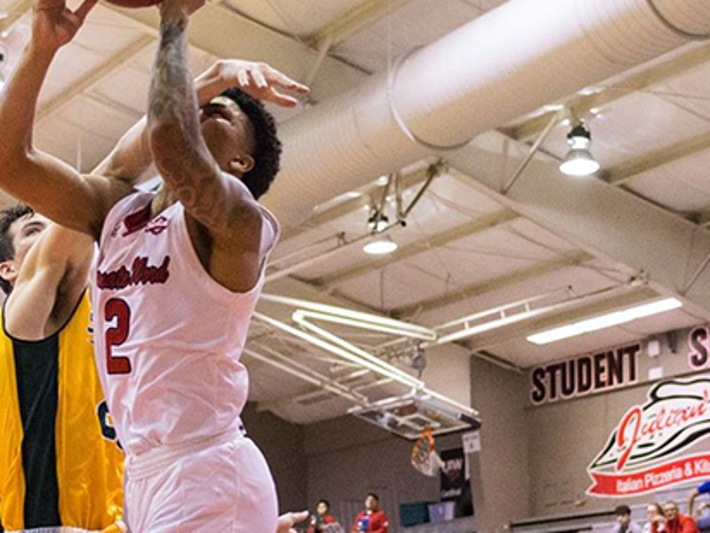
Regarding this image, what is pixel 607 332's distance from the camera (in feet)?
80.0

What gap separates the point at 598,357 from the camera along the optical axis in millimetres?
25402

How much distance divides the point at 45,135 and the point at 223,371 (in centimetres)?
1621

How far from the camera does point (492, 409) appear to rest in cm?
2594

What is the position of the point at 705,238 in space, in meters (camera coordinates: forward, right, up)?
(20.97, 4.01, 0.32)

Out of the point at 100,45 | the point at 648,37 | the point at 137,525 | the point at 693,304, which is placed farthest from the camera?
the point at 693,304

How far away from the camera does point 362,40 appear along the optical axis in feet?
54.9

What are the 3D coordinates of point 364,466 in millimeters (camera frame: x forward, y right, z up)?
(28384, 145, -3175)

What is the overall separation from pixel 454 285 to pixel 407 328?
0.99 m

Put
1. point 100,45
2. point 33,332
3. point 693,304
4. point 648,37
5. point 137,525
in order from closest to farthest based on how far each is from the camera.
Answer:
point 137,525, point 33,332, point 648,37, point 100,45, point 693,304

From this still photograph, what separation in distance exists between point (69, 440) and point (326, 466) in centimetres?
2465

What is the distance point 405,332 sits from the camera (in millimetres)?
23078

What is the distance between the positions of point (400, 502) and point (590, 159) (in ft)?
37.4

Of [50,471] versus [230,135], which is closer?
[230,135]

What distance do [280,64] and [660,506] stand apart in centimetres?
718

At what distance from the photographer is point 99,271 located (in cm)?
397

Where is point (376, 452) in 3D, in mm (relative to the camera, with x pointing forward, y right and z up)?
(28184, 333, -2933)

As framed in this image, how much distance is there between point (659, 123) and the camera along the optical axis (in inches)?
726

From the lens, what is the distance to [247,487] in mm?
3789

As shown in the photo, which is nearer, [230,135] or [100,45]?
[230,135]

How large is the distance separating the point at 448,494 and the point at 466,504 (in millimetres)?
494

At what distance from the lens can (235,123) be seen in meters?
3.98
